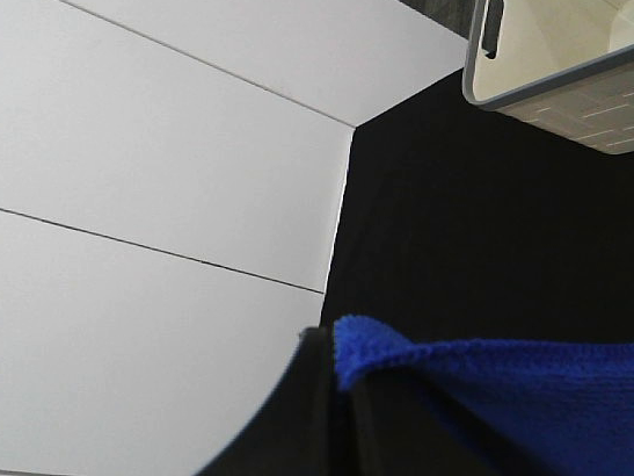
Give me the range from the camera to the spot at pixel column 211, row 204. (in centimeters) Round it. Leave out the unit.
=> 90
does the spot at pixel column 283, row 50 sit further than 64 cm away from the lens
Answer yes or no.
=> Yes
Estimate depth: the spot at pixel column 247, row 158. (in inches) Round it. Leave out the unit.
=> 37
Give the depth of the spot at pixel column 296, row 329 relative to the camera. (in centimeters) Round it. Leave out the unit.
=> 93
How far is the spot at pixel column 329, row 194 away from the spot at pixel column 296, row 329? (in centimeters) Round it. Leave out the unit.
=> 24
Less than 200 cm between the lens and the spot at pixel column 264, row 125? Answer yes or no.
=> Yes
